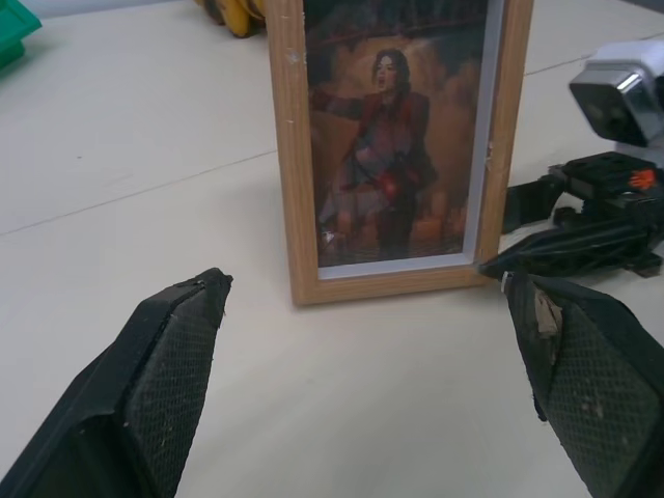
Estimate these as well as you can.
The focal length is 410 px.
Tell me the distance from the camera to the surface at 413,200. (in millimetres) Number only. Answer: 218
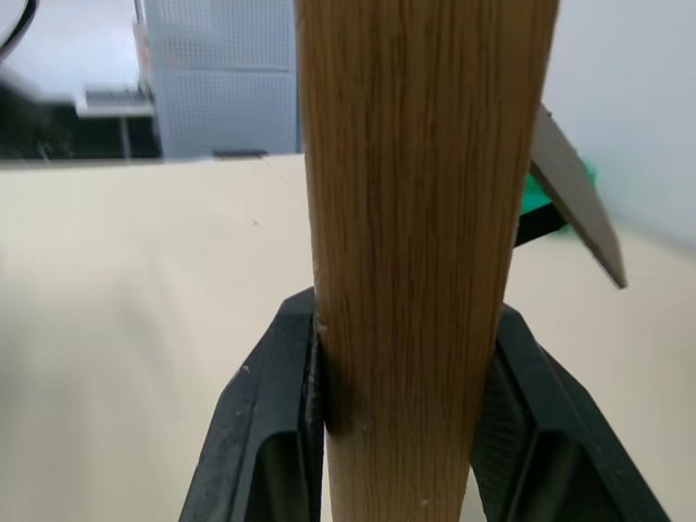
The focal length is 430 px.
Tell me the distance from the camera to the surface at 425,394. (in millimetres) Number only. Answer: 71
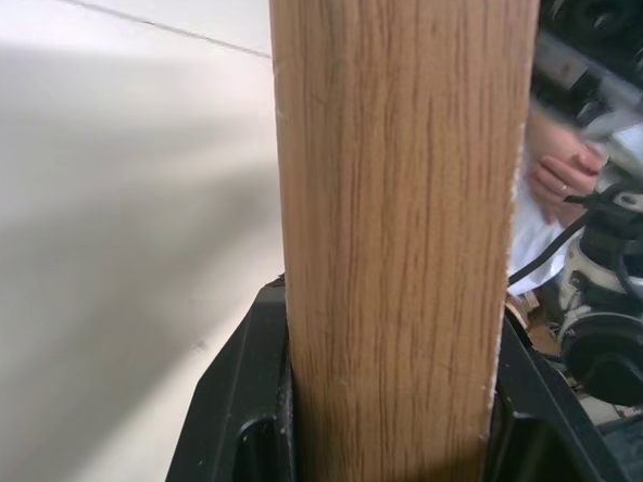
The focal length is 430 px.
Tell me the distance from the camera to the surface at 280,332. (in millimetres) Number only. Answer: 71
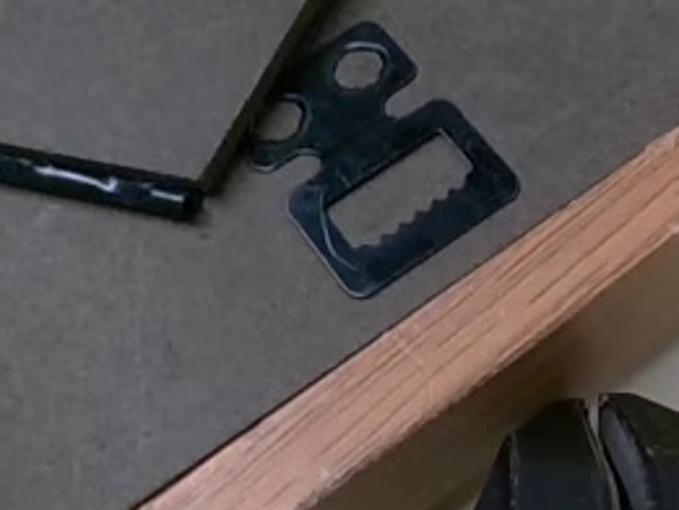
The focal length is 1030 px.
Tell me the distance from the camera to the surface at 420,183. (in millimetres) Number only. Answer: 103
